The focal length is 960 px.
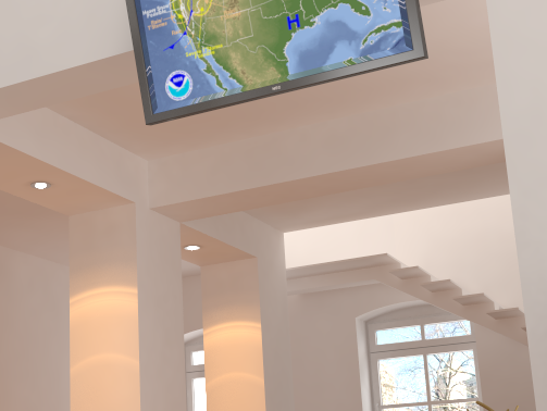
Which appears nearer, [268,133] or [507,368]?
[268,133]

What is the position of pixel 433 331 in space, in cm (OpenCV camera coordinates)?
(207, 163, 1262)

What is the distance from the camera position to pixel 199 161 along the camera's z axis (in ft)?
24.7

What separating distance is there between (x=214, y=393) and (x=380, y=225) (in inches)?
117

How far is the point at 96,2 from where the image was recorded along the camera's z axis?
5.10 metres

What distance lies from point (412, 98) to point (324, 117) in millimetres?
653

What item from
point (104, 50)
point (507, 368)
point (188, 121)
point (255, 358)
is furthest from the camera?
point (507, 368)

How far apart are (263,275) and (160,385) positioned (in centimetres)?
240

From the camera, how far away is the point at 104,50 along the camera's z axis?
16.4 feet

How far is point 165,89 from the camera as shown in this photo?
15.3 ft

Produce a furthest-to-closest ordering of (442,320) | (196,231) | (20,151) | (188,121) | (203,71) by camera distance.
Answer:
(442,320) > (196,231) > (188,121) > (20,151) > (203,71)

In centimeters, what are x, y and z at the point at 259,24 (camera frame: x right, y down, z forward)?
(-7, -83, 447)

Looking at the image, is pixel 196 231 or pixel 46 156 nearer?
pixel 46 156

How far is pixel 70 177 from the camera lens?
22.2 feet

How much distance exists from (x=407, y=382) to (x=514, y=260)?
2.97 metres

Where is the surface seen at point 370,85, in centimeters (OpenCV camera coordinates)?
(64, -80, 657)

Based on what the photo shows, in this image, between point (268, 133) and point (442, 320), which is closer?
point (268, 133)

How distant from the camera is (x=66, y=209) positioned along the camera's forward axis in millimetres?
7486

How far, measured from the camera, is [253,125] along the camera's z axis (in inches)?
281

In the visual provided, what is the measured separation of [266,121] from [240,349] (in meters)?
2.96

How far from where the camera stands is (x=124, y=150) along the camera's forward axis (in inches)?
292

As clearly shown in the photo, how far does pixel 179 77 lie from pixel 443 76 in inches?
96.9

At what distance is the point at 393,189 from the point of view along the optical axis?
889 cm
